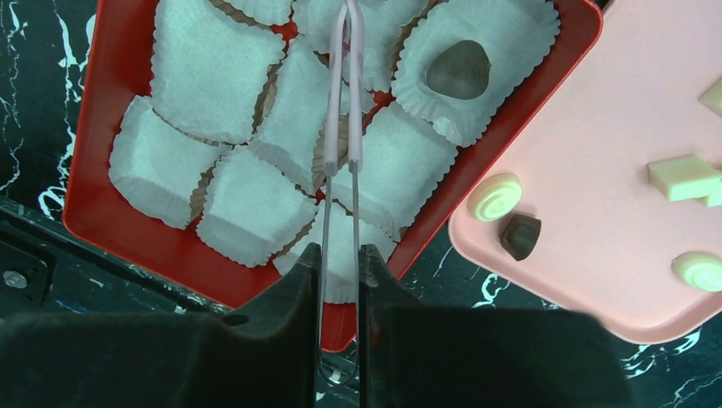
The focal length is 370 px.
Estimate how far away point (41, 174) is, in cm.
28.2
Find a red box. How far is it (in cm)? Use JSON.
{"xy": [163, 248], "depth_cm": 25.8}
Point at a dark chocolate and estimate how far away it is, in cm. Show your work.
Position in the image: (519, 234)
Endpoints: (509, 253), (532, 217)
Apparent span = sqrt((532 - 509)**2 + (253 - 217)**2) = 43 px
True span ~ 2.9 cm
Depth = focal length * true span / apparent span = 370 * 2.9 / 43 = 25.0 cm
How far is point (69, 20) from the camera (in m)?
0.227
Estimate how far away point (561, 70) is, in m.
0.169
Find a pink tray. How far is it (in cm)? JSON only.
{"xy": [622, 119], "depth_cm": 22.6}
